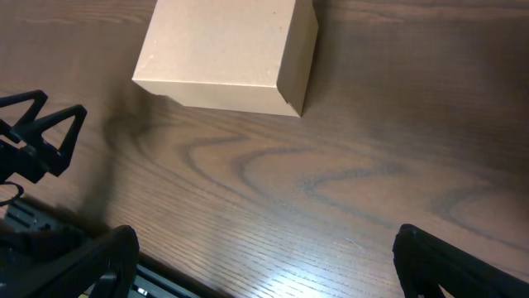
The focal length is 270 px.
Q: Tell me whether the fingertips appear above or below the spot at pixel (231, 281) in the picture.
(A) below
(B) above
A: B
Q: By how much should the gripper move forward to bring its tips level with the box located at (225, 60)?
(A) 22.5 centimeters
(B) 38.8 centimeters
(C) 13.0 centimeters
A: A
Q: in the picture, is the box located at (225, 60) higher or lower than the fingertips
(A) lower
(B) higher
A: B
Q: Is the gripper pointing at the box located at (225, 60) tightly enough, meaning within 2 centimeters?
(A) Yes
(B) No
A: B
